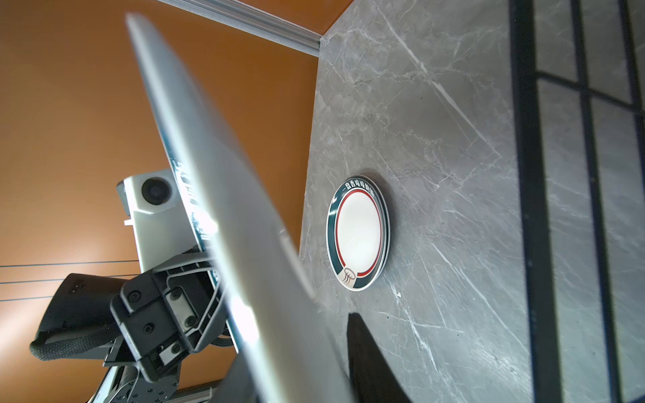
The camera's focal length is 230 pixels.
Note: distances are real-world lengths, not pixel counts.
Operator: Determine the distance from pixel (x=71, y=49) to pixel (x=73, y=195). Tell me briefly.
Robot: Best guess: 11.8 inches.
Operator: What's the range from the camera to pixel (x=71, y=49)? Tell me briefly.
Robot: 19.3 inches from the camera.
Operator: Pixel (x=81, y=174) or pixel (x=363, y=296), which one's closer? Tell me briefly.
Robot: Pixel (x=363, y=296).
Operator: What's the front-to-back distance from pixel (x=574, y=179) to pixel (x=274, y=175), relative to the camera? Tell me briefly.
Robot: 20.2 inches, approximately.
